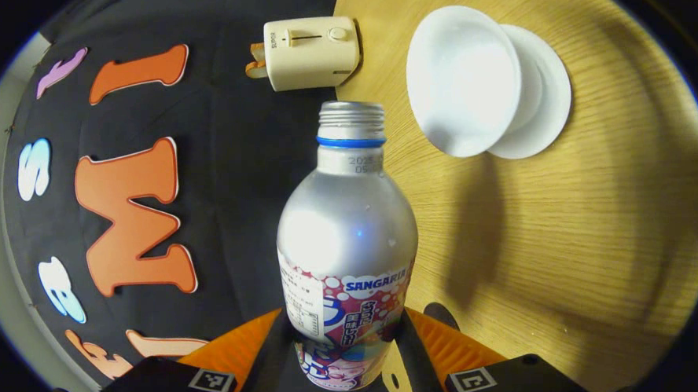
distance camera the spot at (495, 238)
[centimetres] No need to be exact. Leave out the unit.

15

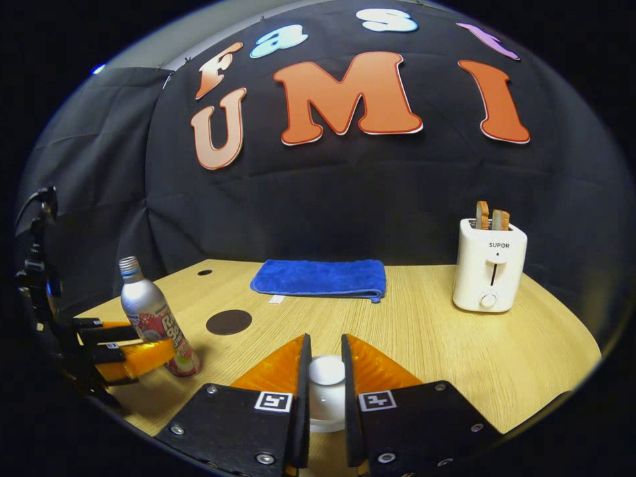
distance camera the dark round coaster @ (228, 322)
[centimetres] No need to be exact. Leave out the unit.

34

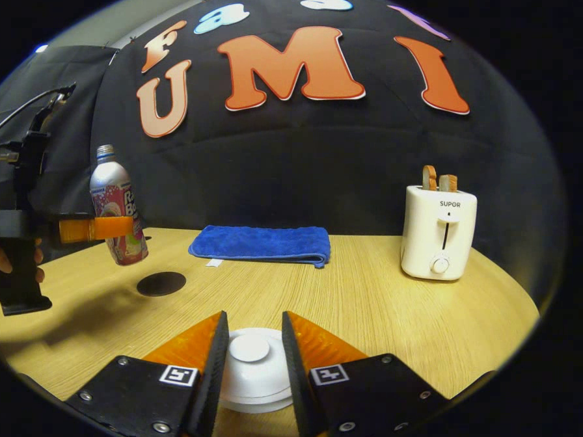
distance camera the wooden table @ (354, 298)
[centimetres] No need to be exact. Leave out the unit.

26

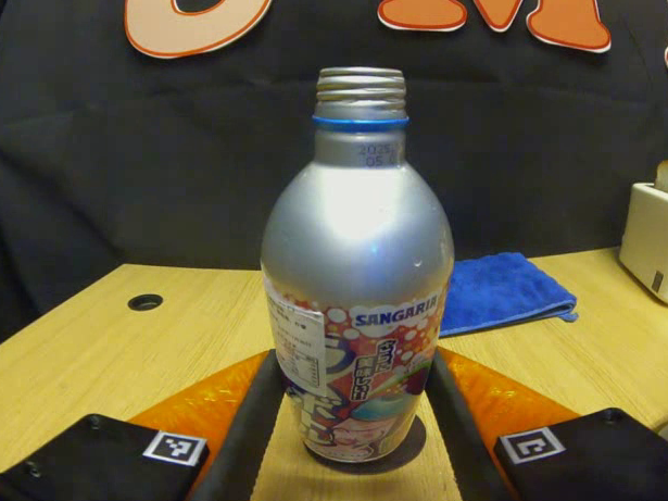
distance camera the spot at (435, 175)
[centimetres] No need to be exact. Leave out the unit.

41

